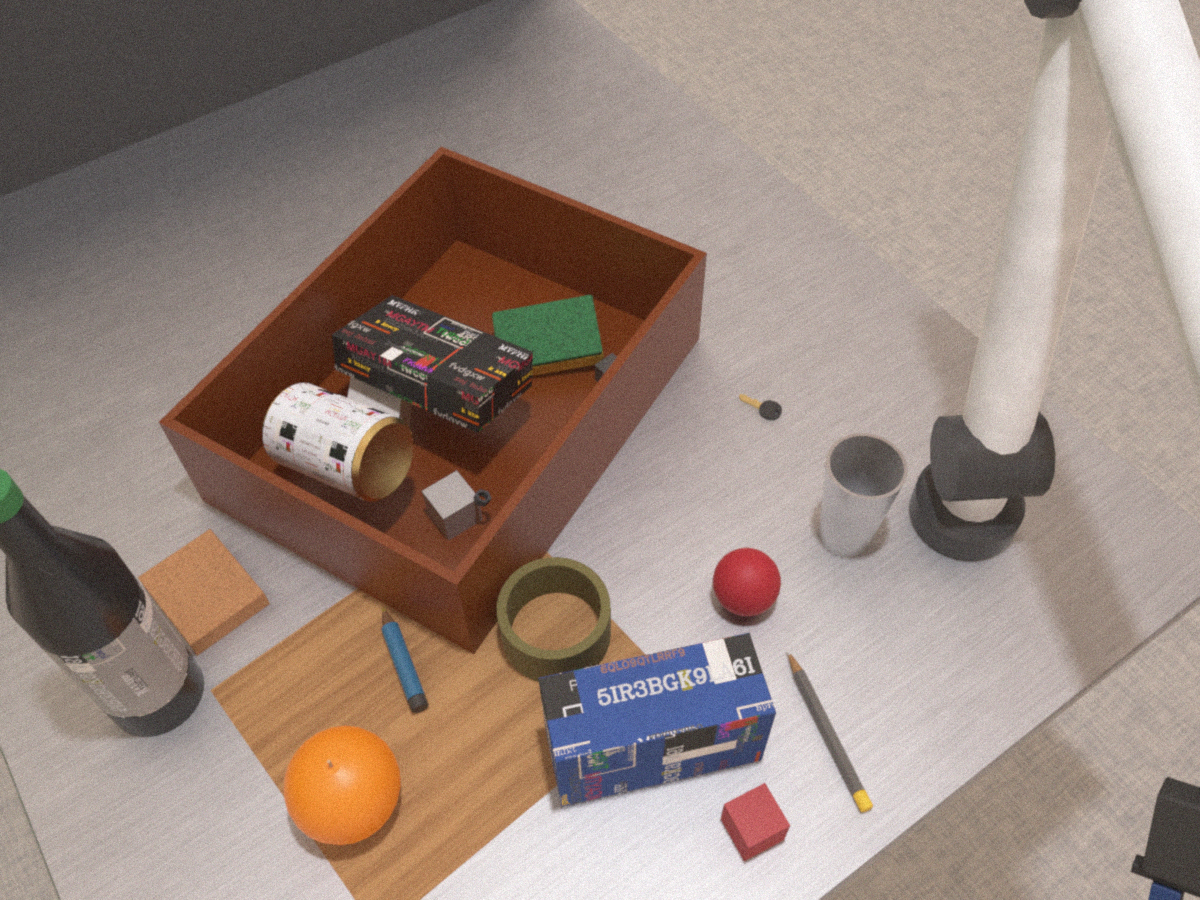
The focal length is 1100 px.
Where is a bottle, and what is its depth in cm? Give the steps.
Position in the image: (95, 620)
Edge pixels: (40, 646), (124, 564)
Span in the image = sqrt((124 - 40)^2 + (646 - 564)^2) = 117 px
True span ≈ 7.5 cm
Distance from the camera = focal length * true span / span in the image = 1100 * 7.5 / 117 = 70.5 cm
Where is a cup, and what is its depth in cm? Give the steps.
Position in the image: (861, 475)
Edge pixels: (824, 476), (887, 512)
Span in the image = sqrt((887 - 824)^2 + (512 - 476)^2) = 73 px
True span ≈ 6.0 cm
Distance from the camera = focal length * true span / span in the image = 1100 * 6.0 / 73 = 90.4 cm
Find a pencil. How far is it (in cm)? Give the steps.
Position in the image: (830, 736)
Edge pixels: (787, 649), (868, 810)
Span in the image = sqrt((868 - 787)^2 + (810 - 649)^2) = 180 px
True span ≈ 14.0 cm
Distance from the camera = focal length * true span / span in the image = 1100 * 14.0 / 180 = 85.6 cm
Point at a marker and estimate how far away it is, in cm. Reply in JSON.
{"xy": [403, 664], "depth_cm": 89.5}
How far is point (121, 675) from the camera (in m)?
0.79
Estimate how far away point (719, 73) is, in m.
2.57
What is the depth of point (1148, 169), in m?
0.63
